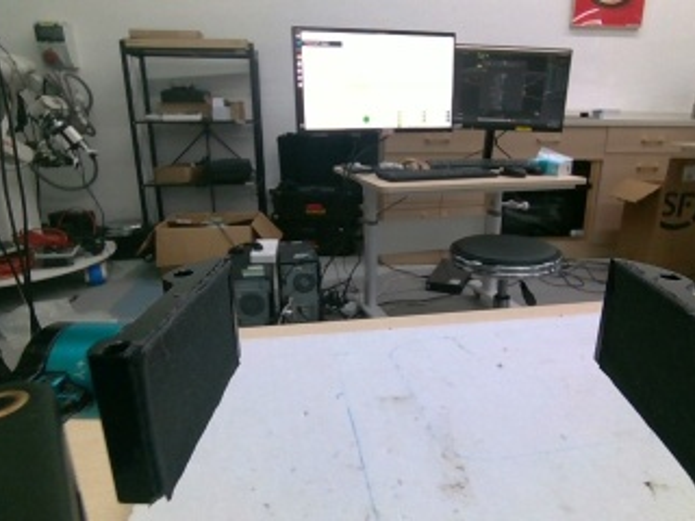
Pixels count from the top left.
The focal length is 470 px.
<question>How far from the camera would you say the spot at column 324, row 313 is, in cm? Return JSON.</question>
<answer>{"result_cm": 202}</answer>
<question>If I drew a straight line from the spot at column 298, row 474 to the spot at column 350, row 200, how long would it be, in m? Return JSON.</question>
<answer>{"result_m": 2.57}</answer>
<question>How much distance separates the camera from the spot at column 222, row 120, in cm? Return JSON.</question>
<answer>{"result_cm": 282}</answer>
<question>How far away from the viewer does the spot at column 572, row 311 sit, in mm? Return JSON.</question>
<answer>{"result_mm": 539}</answer>
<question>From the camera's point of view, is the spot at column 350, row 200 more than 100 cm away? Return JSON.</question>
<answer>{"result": true}</answer>
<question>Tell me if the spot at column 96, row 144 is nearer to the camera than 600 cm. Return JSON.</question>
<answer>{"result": true}</answer>
